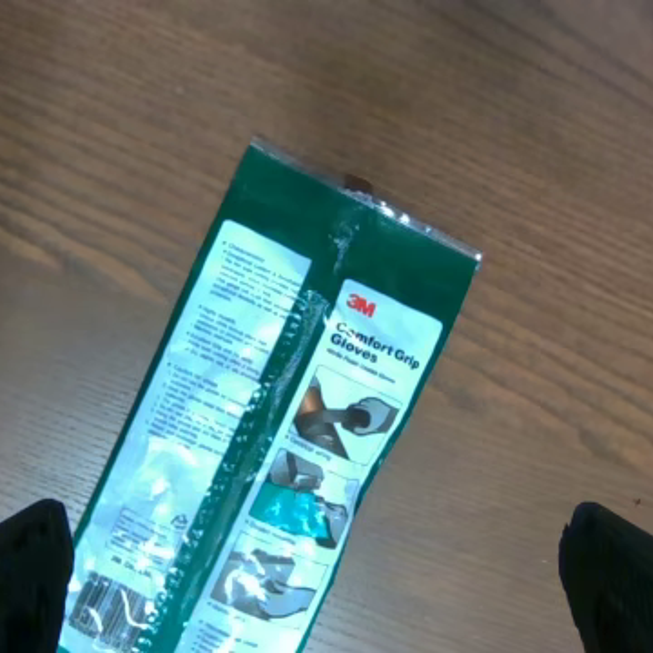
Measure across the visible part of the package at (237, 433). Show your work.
True span ≈ 12.8 cm
Endpoints: (142, 389), (364, 492)
Span in the image = √((364 - 142)² + (492 - 389)²) = 245 px
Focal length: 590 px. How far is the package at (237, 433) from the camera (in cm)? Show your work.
Depth = focal length · true span / span in the image = 590 · 12.8 / 245 = 30.8 cm
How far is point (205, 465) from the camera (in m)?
0.306
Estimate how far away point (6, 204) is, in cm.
30.5
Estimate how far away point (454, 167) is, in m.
0.322
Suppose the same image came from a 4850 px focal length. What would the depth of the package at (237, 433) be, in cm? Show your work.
Depth = focal length · true span / span in the image = 4850 · 12.8 / 245 = 253.4 cm
